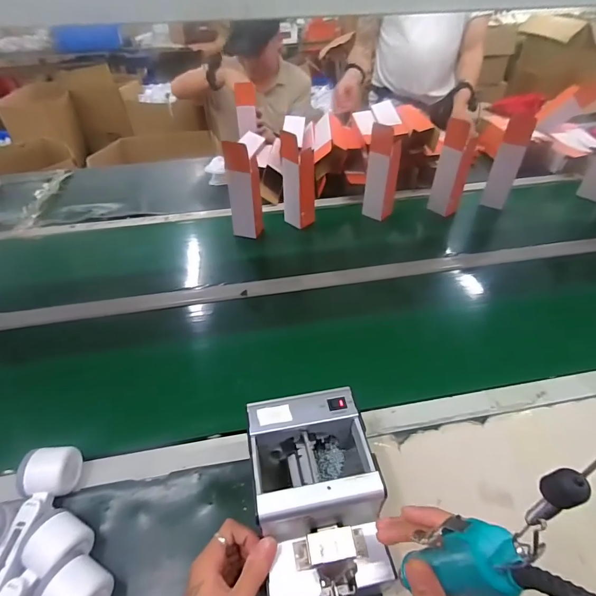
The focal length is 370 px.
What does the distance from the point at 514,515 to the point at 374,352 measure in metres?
0.466

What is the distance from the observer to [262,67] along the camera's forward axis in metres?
1.348

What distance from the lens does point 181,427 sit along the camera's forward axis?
4.133ft

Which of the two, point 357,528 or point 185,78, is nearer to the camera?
point 357,528

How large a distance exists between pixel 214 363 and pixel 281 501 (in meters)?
1.075

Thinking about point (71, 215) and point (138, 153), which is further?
point (138, 153)

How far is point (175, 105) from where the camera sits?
7.894ft

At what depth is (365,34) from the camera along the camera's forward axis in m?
1.342

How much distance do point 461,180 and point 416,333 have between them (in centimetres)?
42.4

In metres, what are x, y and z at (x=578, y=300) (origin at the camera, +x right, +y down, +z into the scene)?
(0.789, 0.007, 1.043)

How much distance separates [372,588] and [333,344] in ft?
1.849

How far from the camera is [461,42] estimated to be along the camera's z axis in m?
1.309

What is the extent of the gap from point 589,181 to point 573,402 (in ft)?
2.716

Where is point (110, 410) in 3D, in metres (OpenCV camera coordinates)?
(-0.570, 0.342, 1.123)

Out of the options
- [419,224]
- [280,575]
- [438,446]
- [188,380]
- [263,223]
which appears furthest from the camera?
[188,380]

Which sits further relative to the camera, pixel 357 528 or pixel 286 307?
pixel 286 307

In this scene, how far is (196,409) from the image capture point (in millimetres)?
1300

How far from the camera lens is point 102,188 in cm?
114.9

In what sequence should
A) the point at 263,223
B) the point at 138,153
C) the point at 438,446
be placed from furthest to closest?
the point at 138,153
the point at 263,223
the point at 438,446

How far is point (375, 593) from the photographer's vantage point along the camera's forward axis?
40.5 cm

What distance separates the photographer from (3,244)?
37.45 inches

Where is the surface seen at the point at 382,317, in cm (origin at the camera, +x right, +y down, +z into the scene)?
(20.6, 4.8, 90.1)

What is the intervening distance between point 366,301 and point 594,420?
0.485 metres
